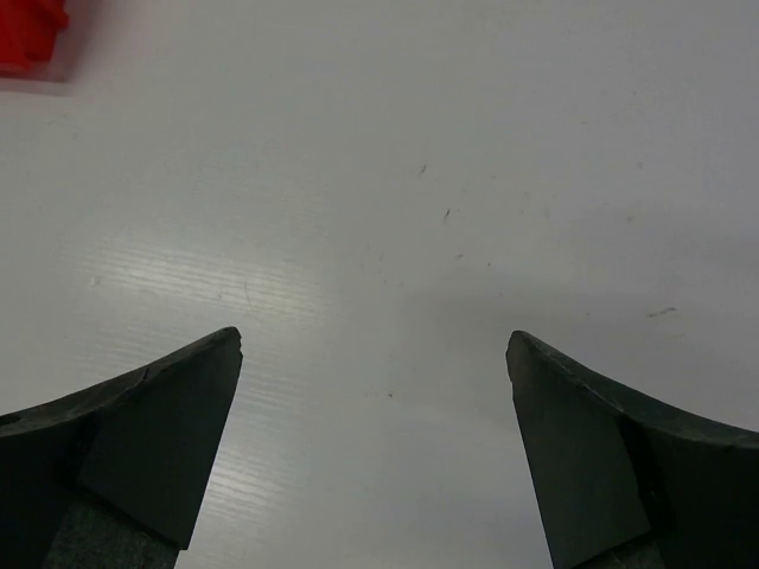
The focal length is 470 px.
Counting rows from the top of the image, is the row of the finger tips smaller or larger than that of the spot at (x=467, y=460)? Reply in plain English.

The row number is smaller for the finger tips.

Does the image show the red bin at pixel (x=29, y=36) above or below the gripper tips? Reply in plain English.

In the image, the red bin at pixel (x=29, y=36) is above the gripper tips.

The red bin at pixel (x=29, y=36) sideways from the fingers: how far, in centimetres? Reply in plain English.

In the left-right direction, the red bin at pixel (x=29, y=36) is displaced from the claw by 25.4 centimetres left.

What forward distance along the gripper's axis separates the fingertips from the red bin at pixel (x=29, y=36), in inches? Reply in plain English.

Along the tool axis, the red bin at pixel (x=29, y=36) sits beyond the tool tip by 10.3 inches.

